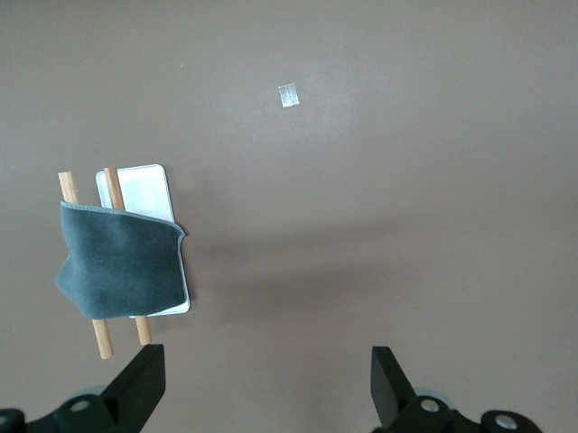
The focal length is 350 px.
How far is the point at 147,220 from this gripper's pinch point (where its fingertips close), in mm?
379

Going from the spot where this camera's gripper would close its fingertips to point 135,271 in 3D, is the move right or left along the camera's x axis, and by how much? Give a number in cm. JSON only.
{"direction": "left", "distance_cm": 19.1}

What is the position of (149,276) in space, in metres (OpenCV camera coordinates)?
(-0.191, 0.075, 0.467)

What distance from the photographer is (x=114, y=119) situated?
20.50 inches

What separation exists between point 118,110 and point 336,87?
32.4 centimetres

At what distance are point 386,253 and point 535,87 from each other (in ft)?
1.048

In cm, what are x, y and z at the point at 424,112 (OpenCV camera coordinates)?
(19.4, -15.8, 50.8)

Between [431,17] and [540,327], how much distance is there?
20.04 inches

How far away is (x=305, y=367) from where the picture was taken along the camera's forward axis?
0.586 metres

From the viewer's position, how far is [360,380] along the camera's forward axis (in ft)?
1.930

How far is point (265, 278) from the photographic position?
0.560 meters

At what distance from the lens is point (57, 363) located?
598 mm

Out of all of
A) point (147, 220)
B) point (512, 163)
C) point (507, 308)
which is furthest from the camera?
point (507, 308)

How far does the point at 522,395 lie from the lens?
1.923ft

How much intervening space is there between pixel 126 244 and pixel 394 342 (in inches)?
17.14

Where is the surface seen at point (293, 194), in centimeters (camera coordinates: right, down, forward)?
(0.2, -4.0, 53.4)

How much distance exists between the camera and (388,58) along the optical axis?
0.496m

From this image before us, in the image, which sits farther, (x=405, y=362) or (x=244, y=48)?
(x=405, y=362)

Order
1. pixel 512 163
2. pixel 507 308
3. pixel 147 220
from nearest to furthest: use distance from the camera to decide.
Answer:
pixel 147 220, pixel 512 163, pixel 507 308

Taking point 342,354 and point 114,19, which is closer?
point 114,19

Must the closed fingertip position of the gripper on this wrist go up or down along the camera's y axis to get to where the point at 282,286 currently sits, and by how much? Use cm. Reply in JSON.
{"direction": "down", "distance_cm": 4.4}

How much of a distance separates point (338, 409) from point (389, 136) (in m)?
0.463

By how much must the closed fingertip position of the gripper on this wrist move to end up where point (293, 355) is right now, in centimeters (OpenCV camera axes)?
(1.4, 16.4, 41.9)

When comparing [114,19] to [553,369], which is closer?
[114,19]

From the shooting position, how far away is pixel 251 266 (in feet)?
1.828

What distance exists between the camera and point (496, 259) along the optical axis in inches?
21.46

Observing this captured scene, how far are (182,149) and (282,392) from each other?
0.435 meters
